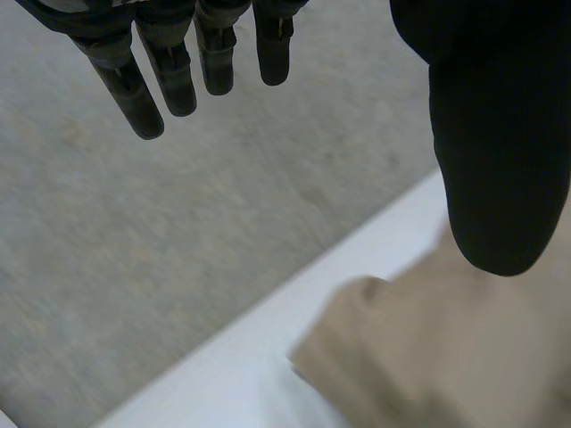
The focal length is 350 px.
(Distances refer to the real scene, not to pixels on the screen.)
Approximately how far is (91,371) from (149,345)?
0.096m

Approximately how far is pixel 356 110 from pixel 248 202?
27.6 centimetres

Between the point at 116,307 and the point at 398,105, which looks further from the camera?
the point at 398,105

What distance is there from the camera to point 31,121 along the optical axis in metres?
0.525

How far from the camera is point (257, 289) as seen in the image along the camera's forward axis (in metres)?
0.636

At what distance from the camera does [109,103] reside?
21.81 inches

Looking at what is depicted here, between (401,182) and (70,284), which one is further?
(401,182)

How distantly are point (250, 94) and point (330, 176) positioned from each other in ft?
0.685

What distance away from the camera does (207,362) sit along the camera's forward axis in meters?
0.539

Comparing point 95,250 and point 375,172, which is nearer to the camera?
point 95,250

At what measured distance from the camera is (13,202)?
0.524 metres

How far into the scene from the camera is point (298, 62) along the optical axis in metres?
0.638

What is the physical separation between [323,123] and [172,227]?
1.089 feet

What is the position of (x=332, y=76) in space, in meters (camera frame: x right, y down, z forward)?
(0.086, -0.265, 0.657)

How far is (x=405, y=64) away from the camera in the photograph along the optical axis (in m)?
0.700

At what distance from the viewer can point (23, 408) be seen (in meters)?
0.542

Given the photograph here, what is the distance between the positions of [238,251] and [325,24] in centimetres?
44.9

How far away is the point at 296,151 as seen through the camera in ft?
2.116

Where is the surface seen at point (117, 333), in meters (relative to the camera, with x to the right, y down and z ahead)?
(-0.279, 0.193, 0.574)

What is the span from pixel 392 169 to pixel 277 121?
250mm

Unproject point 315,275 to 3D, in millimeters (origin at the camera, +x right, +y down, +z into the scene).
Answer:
(50, 101, 607)
